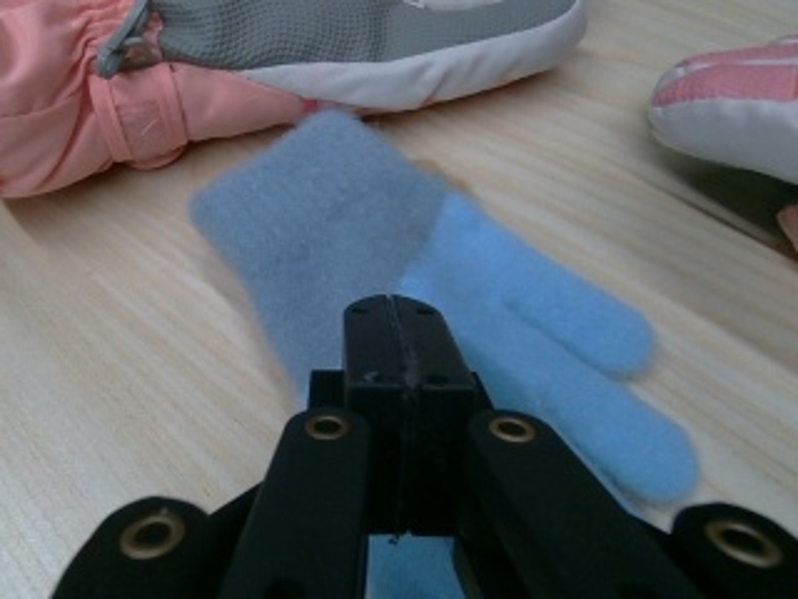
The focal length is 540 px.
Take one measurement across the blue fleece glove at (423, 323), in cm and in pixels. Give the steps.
Physical size ≈ 12.9 cm
Edge pixels: (217, 181), (677, 498)
Apparent size = √((677 - 217)² + (498 - 181)²) = 559 px
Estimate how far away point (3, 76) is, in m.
0.130
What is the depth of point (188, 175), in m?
0.168
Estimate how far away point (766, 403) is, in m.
0.121
